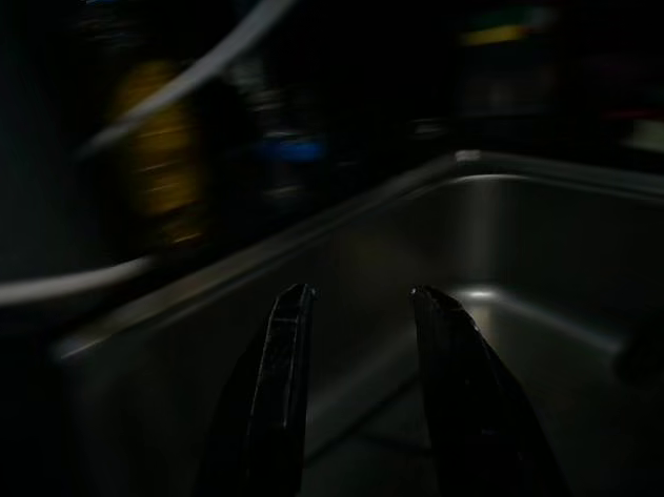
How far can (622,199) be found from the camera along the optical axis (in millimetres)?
452

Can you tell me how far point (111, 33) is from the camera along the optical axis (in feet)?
1.111

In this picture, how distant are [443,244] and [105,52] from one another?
41.8 cm

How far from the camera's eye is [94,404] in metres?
0.278

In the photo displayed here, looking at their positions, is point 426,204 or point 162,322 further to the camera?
point 426,204

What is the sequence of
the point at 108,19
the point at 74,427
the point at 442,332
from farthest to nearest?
the point at 108,19 > the point at 74,427 > the point at 442,332

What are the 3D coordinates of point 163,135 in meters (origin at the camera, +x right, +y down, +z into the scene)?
(-0.151, -0.102, 0.385)

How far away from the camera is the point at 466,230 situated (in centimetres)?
55.5

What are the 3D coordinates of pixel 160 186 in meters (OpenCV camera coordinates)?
(-0.162, -0.059, 0.404)

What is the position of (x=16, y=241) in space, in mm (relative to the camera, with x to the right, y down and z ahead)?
(-206, -5, 279)

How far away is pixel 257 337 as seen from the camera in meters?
0.083

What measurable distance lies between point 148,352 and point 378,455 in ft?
0.832

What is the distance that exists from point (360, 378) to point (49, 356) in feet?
1.053

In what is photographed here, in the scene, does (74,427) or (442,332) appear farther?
(74,427)

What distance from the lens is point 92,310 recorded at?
0.328 m

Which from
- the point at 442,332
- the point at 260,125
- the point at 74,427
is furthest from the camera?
the point at 260,125

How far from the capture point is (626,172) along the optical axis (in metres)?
0.459

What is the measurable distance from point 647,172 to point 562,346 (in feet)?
0.710

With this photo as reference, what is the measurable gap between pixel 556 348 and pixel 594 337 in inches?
1.75

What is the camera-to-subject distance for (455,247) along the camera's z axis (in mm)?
564

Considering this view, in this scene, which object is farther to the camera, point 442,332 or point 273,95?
point 273,95

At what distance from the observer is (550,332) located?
0.532m

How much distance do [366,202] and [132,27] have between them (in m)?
0.276
